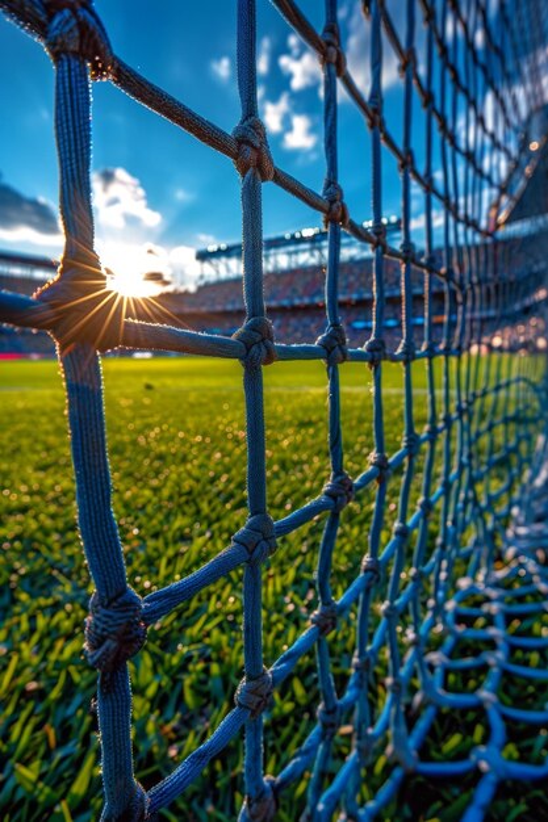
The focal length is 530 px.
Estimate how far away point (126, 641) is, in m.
0.108
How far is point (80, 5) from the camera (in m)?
0.097
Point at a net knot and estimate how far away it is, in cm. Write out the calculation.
Location: (83, 303)
Edge pixels: (63, 256), (100, 349)
Size in the image = sqrt((100 - 63)**2 + (349 - 256)**2) = 100 px
Actual size ~ 1.9 cm
Depth = focal length * actual size / size in the image = 530 * 1.9 / 100 = 10.1 cm
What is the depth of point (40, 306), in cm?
9.5
